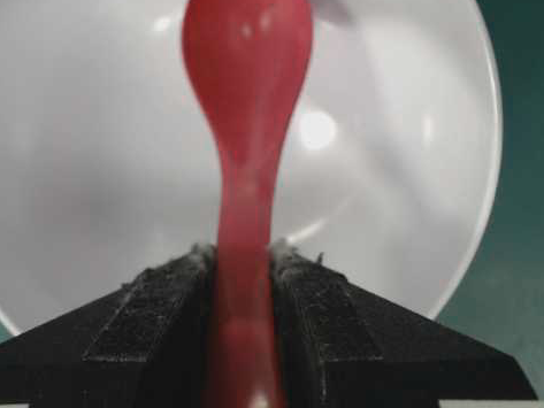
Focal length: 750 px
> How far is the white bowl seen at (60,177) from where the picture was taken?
24.9 centimetres
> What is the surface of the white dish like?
It is smooth, plain and glossy, with bright reflections of light.
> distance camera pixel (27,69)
22.8 centimetres
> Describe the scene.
A red spoon-shaped utensil is held between two black gripper fingers. Behind it is a shiny white dish resting on a dark green surface.
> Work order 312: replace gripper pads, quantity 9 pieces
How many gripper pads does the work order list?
The work order lists 9 pieces.
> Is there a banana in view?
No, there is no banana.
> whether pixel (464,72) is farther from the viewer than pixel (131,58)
no
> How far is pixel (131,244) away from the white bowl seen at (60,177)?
3.3 centimetres
